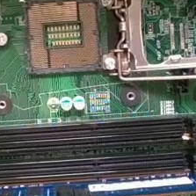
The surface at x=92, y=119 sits 8 in from the camera.
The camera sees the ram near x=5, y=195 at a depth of 7 in.
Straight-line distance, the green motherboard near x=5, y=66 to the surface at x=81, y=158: 3 in.
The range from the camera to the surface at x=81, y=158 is 8 in.
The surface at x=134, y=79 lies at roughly 8 in from the camera.
